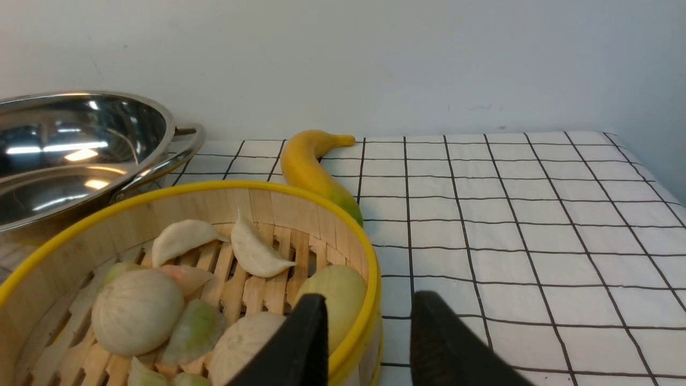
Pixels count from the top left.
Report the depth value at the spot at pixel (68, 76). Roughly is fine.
547 millimeters
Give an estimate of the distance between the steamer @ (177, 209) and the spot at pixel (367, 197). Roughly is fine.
177 millimeters
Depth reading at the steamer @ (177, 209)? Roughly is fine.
372 millimeters
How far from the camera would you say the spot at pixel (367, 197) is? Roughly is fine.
468 millimeters
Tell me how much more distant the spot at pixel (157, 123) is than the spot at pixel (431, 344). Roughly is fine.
376 millimeters
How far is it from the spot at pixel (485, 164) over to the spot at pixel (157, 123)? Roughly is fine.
334 millimeters
